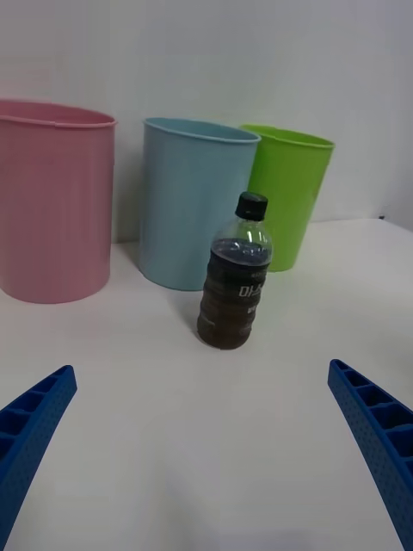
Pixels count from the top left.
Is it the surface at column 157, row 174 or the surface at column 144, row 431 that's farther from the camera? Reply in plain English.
That's the surface at column 157, row 174.
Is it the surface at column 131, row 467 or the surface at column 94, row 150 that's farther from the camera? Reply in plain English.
That's the surface at column 94, row 150.
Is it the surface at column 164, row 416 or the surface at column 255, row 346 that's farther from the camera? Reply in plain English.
That's the surface at column 255, row 346.
